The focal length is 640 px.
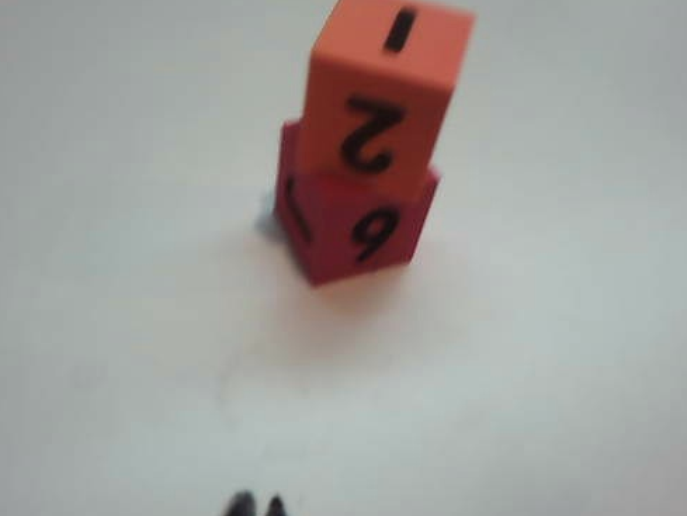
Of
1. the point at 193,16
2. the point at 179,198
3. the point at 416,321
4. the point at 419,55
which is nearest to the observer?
the point at 419,55

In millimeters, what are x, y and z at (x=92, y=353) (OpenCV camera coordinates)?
(-97, 37, 243)

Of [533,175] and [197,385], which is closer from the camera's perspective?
[197,385]

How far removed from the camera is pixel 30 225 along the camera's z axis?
0.916 ft

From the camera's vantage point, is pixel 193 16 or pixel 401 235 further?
pixel 193 16

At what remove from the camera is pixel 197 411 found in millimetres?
234

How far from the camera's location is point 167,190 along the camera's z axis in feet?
0.999

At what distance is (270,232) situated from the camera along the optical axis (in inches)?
11.66

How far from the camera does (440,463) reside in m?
0.235

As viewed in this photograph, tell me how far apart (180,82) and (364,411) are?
0.720 feet

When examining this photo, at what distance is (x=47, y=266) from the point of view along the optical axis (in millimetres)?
266

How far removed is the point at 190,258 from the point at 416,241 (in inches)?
3.95

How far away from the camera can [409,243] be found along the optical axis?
28.2 cm

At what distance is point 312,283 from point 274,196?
0.057 m

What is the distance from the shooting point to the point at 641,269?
31.4 centimetres

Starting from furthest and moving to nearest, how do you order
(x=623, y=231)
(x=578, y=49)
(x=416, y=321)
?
(x=578, y=49) > (x=623, y=231) > (x=416, y=321)

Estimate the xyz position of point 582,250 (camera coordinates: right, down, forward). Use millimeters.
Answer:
(116, -3, 317)

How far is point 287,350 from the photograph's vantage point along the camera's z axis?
0.256m

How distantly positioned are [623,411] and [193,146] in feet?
0.764

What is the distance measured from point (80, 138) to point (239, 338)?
0.143m

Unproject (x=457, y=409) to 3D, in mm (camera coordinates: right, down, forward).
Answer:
(44, 59, 250)

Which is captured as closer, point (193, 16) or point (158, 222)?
point (158, 222)

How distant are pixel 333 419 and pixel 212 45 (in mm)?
251
